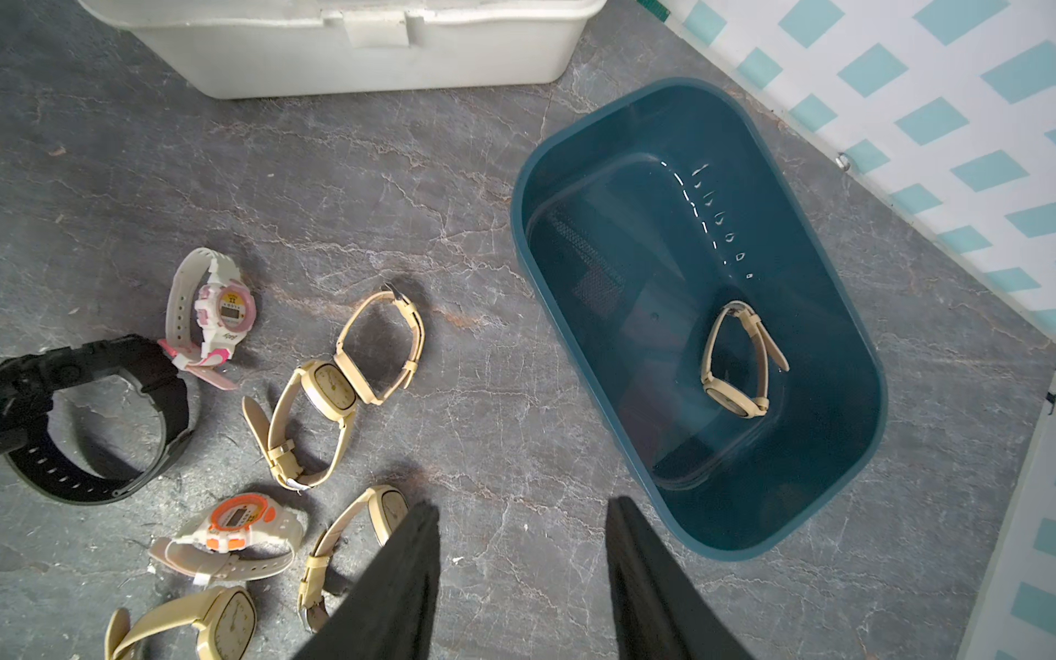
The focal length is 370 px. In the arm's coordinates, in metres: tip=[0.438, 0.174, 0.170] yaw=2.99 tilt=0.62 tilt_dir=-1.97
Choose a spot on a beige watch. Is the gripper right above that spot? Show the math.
Beige watch: at (218, 610)
Where the gripper would land: (482, 435)
Gap right in the image ≈ -0.139 m
Gap up in the image ≈ -0.079 m
Image right, in the arm's axes = (cos(yaw), sin(yaw)) = (cos(2.99), sin(2.99)) = (-0.989, 0.151)
Image up, in the arm's axes = (-sin(yaw), cos(yaw)) = (-0.151, -0.989)
Move = gap right × image right + gap up × image up = -0.139 × (-0.989, 0.151) + (-0.079) × (-0.151, -0.989) = (0.149, 0.057) m
Target = tip + move = (0.438, 0.174) + (0.149, 0.057) = (0.587, 0.231) m
Distance to move = √(0.149² + 0.057²) = 0.160 m
Lined up (within 0.02 m)? 0.160 ≥ 0.02, so no
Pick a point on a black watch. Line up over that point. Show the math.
Black watch: at (130, 356)
Where the gripper would land: (482, 435)
Gap right in the image ≈ -0.193 m
Gap up in the image ≈ 0.045 m
Image right, in the arm's axes = (cos(yaw), sin(yaw)) = (cos(2.99), sin(2.99)) = (-0.989, 0.151)
Image up, in the arm's axes = (-sin(yaw), cos(yaw)) = (-0.151, -0.989)
Move = gap right × image right + gap up × image up = -0.193 × (-0.989, 0.151) + 0.045 × (-0.151, -0.989) = (0.184, -0.074) m
Target = tip + move = (0.438, 0.174) + (0.184, -0.074) = (0.622, 0.100) m
Distance to move = √(0.184² + (-0.074)²) = 0.198 m
Lined up to begin with (within 0.02 m)? 0.198 ≥ 0.02, so no
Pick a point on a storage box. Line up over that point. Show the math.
Storage box: at (243, 49)
Where the gripper would land: (482, 435)
Gap right in the image ≈ -0.137 m
Gap up in the image ≈ 0.199 m
Image right, in the arm's axes = (cos(yaw), sin(yaw)) = (cos(2.99), sin(2.99)) = (-0.989, 0.151)
Image up, in the arm's axes = (-sin(yaw), cos(yaw)) = (-0.151, -0.989)
Move = gap right × image right + gap up × image up = -0.137 × (-0.989, 0.151) + 0.199 × (-0.151, -0.989) = (0.105, -0.217) m
Target = tip + move = (0.438, 0.174) + (0.105, -0.217) = (0.543, -0.043) m
Distance to move = √(0.105² + (-0.217)²) = 0.241 m
Lined up to begin with (within 0.02 m)? 0.241 ≥ 0.02, so no
